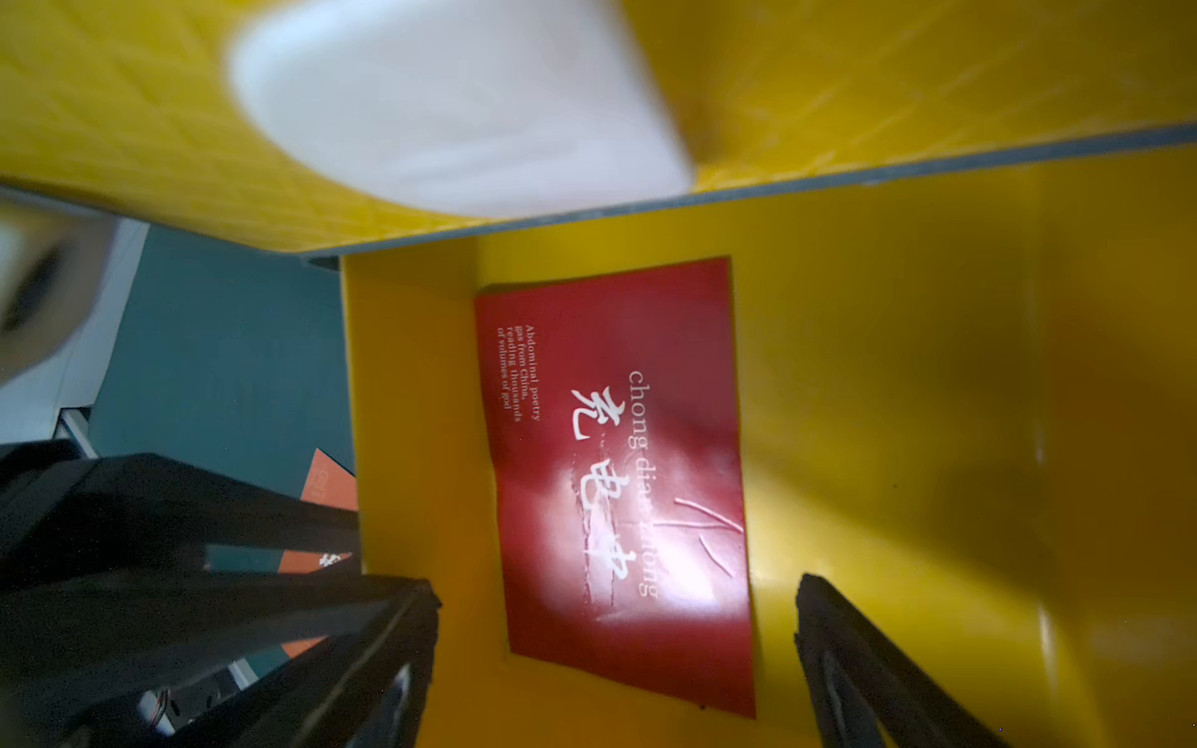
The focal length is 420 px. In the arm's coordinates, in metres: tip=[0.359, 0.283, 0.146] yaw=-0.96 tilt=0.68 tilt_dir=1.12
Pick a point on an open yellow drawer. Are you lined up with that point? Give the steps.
Open yellow drawer: at (907, 388)
Going straight down, the gripper lands at: (663, 547)
Error right in the picture ≈ 0.072 m
Error up in the picture ≈ 0.049 m
Picture right, in the arm's axes = (cos(yaw), sin(yaw)) = (cos(-0.96), sin(-0.96)) = (0.574, -0.819)
Picture up, in the arm's axes = (-sin(yaw), cos(yaw)) = (0.819, 0.574)
Move = error right * picture right + error up * picture up = 0.072 * (0.574, -0.819) + 0.049 * (0.819, 0.574) = (0.081, -0.031) m
New position = tip + move = (0.359, 0.283) + (0.081, -0.031) = (0.440, 0.252) m
Distance to move = sqrt(0.081^2 + (-0.031)^2) = 0.087 m
Lined up (within 0.02 m)? 0.087 >= 0.02, so no
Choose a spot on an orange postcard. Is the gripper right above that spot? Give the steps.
Orange postcard: at (330, 482)
Going straight down, the gripper lands at: (663, 547)
Error right in the picture ≈ -0.285 m
Error up in the picture ≈ -0.004 m
Picture right, in the arm's axes = (cos(yaw), sin(yaw)) = (cos(-0.96), sin(-0.96)) = (0.574, -0.819)
Picture up, in the arm's axes = (-sin(yaw), cos(yaw)) = (0.819, 0.574)
Move = error right * picture right + error up * picture up = -0.285 * (0.574, -0.819) + (-0.004) * (0.819, 0.574) = (-0.167, 0.231) m
New position = tip + move = (0.359, 0.283) + (-0.167, 0.231) = (0.192, 0.514) m
Distance to move = sqrt((-0.167)^2 + 0.231^2) = 0.285 m
Lined up (within 0.02 m)? 0.285 >= 0.02, so no
